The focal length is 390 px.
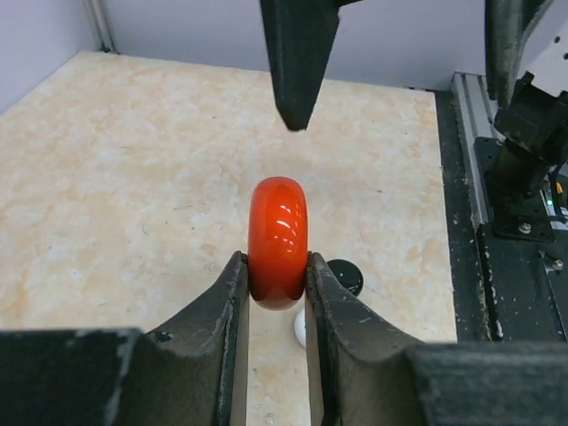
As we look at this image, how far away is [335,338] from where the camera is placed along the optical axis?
76 mm

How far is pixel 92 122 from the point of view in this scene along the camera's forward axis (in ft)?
2.044

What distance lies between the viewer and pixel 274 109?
2.157ft

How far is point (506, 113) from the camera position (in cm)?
45.0

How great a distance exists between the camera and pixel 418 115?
0.658 m

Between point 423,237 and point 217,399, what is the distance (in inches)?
17.57

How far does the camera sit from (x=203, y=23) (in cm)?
77.6

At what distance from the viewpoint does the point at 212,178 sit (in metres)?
0.539

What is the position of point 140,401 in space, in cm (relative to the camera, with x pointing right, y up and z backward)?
(-1.5, -1.9, -4.0)

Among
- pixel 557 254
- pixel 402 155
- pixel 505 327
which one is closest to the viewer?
pixel 505 327

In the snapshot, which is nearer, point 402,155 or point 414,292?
point 414,292

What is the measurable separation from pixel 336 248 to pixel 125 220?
0.261 meters

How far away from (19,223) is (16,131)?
0.211m

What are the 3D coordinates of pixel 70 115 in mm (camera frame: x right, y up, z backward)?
(-350, 161, -635)

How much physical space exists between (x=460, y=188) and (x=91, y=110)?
0.591 meters

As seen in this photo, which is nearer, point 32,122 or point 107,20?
point 32,122

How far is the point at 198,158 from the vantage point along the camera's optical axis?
22.35 inches

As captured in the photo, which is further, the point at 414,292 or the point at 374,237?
the point at 374,237

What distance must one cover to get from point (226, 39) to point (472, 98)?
0.483 metres

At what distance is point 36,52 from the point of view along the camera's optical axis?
2.241 ft

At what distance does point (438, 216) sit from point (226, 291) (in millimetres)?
450

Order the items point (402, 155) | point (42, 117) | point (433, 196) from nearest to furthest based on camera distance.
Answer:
1. point (433, 196)
2. point (402, 155)
3. point (42, 117)

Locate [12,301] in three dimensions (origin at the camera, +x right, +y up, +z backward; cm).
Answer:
(-28.4, -9.3, -40.2)
